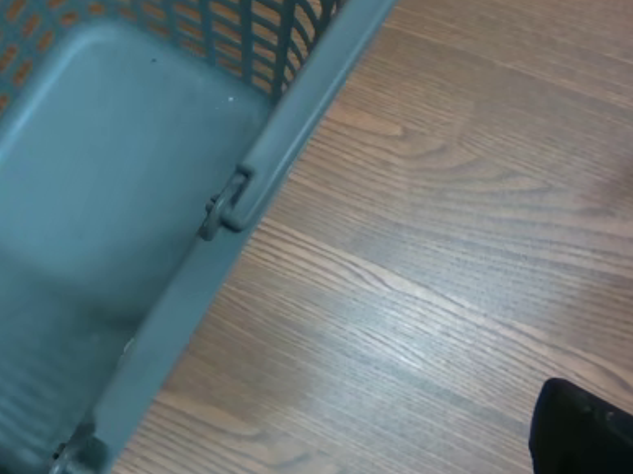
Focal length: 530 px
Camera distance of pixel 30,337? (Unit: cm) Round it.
41
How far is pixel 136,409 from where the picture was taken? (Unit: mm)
168
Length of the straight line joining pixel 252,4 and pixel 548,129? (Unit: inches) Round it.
12
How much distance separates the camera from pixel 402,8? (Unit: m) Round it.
0.50
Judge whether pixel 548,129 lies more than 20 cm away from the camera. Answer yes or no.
yes
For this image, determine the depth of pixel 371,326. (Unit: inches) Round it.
18
